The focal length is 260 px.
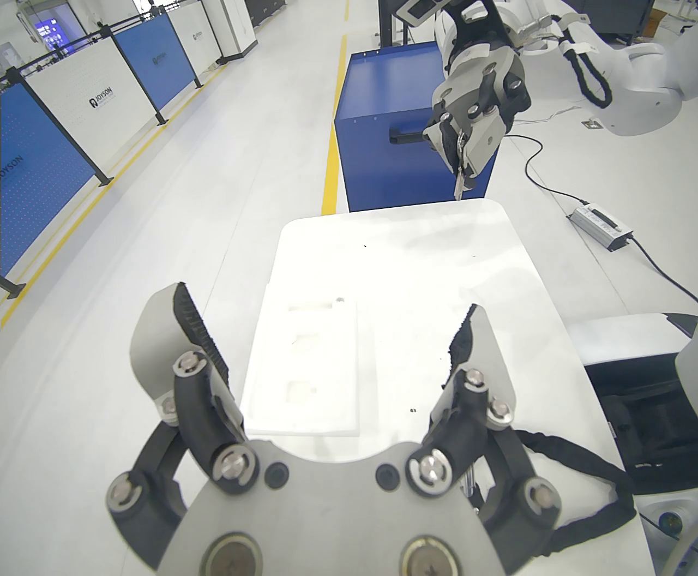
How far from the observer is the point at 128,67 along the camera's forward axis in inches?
113.03

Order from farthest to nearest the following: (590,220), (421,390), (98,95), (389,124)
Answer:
(98,95) → (590,220) → (389,124) → (421,390)

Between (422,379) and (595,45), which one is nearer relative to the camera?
(595,45)

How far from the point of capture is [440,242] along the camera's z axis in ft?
2.046

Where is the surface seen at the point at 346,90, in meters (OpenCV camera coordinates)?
(0.036, -0.605, 0.763)

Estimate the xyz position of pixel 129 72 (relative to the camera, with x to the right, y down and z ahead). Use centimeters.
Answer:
(-248.6, -266.7, 289.5)

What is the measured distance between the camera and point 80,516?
0.912m

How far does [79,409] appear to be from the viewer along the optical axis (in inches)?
47.09

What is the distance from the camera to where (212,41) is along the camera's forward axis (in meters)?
4.424

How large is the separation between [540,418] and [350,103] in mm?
809

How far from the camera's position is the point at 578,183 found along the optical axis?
1.465 meters

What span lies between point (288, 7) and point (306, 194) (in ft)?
25.092

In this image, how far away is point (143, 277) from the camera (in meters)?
1.667

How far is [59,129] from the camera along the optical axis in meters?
2.187

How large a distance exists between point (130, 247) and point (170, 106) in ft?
10.745

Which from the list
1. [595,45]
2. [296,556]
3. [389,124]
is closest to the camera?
[296,556]

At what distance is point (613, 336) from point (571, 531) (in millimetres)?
615

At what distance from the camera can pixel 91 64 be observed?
2430mm

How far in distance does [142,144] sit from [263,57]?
9.972ft

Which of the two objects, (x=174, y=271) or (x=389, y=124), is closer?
(x=389, y=124)

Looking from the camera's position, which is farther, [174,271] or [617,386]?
[174,271]

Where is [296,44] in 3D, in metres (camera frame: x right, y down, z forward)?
(-0.714, -4.693, 4.691)

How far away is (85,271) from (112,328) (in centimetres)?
75.8
